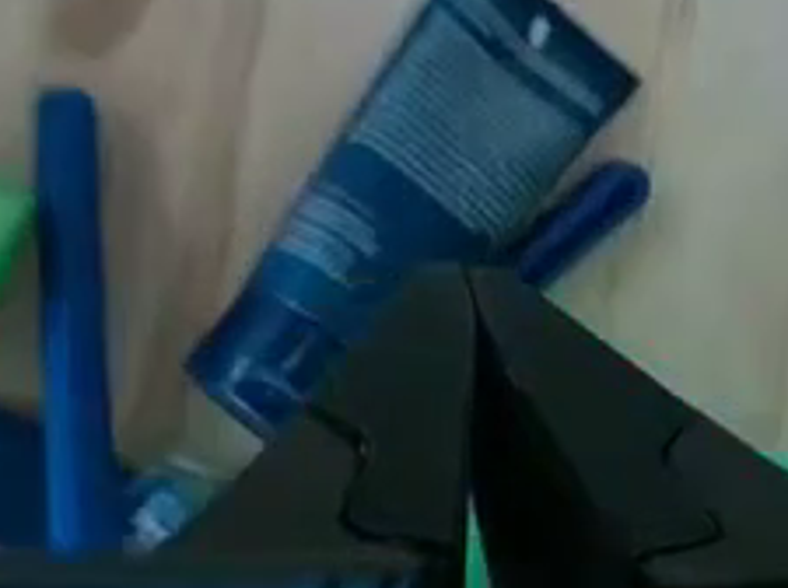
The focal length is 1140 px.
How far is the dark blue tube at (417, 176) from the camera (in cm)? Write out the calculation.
Physical size ≈ 10.2 cm
Edges: (225, 411), (556, 8)
Apparent size = √((556 − 225)² + (411 − 8)²) = 522 px
Distance = focal length × physical size ÷ apparent size = 1140 × 10.2 ÷ 522 = 22.3 cm
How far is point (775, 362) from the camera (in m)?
0.24
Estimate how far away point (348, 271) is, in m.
0.20
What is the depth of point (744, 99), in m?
0.24
